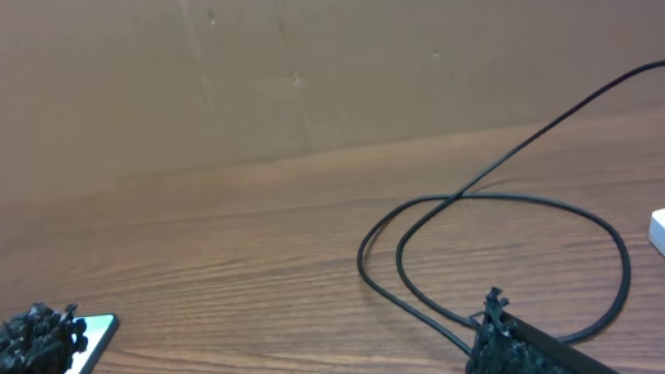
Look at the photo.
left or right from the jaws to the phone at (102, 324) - left
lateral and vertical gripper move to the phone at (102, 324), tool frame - left 0.165 meters and down 0.221 meters
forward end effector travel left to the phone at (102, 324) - 0.228 meters
